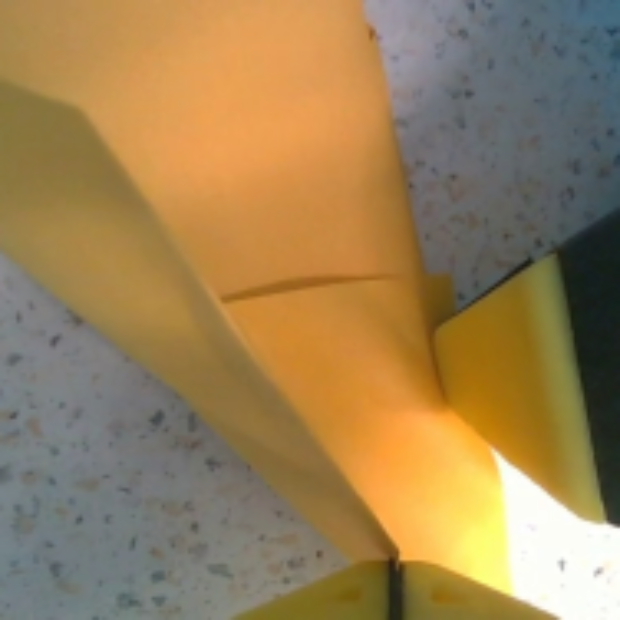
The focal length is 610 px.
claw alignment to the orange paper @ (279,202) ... Left 0.02 meters / up 0.05 meters.
